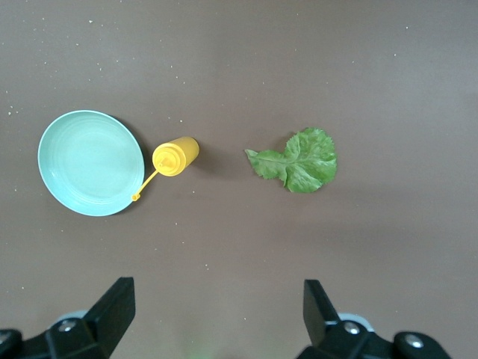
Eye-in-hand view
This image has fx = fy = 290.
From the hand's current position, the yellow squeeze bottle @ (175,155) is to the left.
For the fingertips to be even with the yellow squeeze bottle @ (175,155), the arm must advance 10 in.
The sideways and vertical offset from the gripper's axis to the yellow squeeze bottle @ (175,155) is 3 in left and 3 in up.
